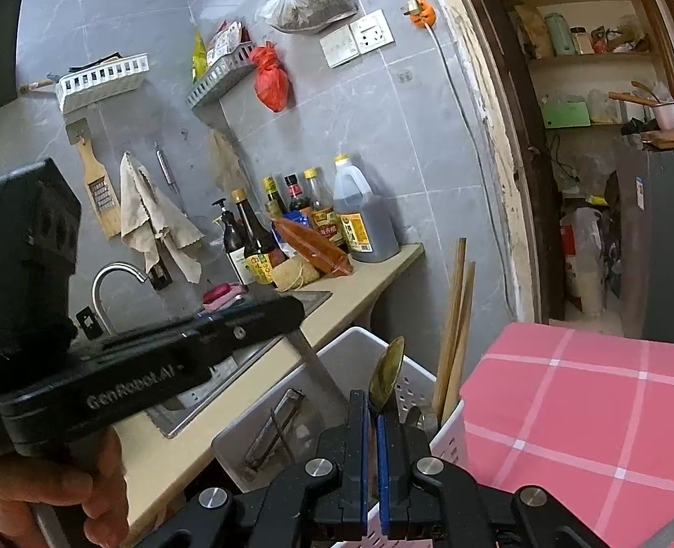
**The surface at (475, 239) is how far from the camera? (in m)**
0.688m

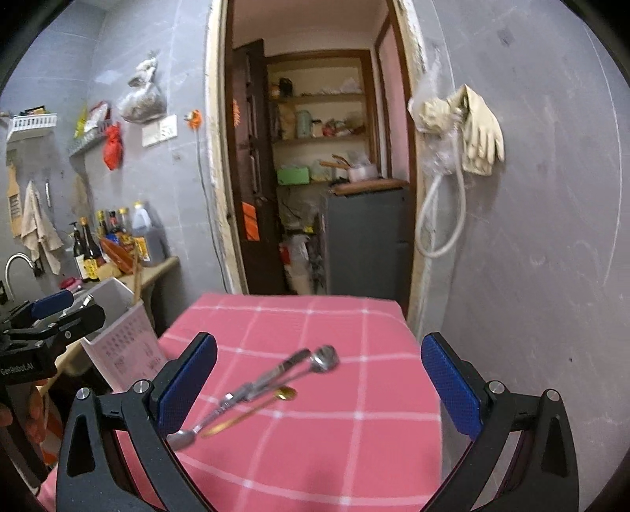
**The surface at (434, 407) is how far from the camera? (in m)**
0.236m

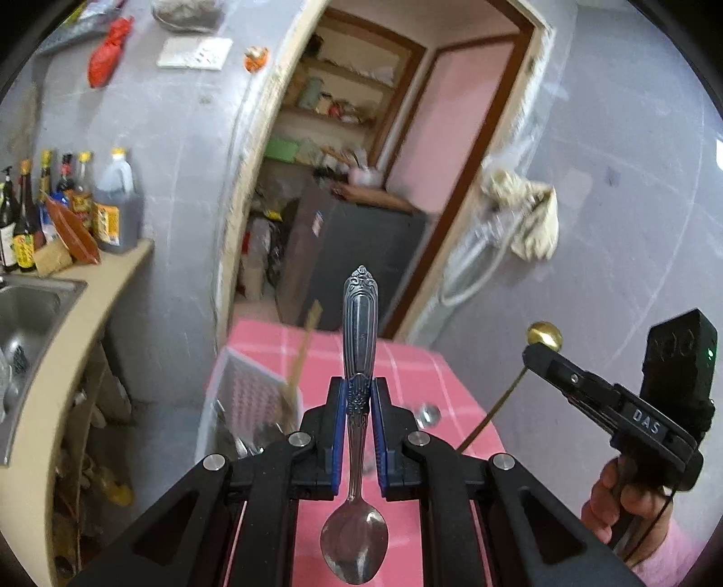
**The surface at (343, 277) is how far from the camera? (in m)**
1.282m

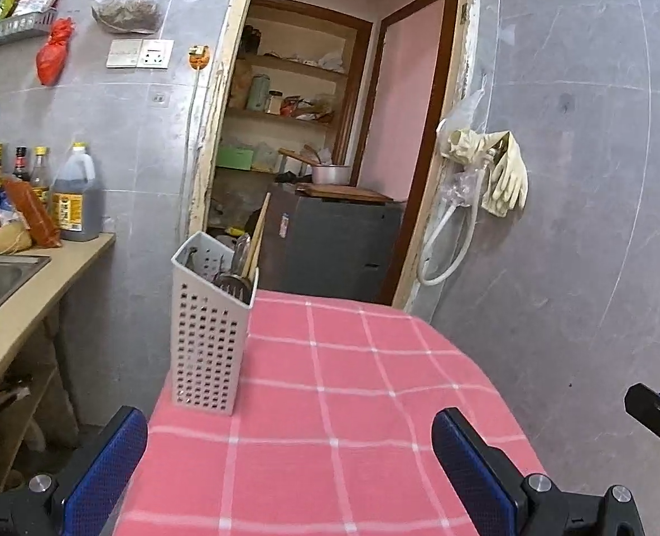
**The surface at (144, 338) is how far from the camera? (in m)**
0.924m

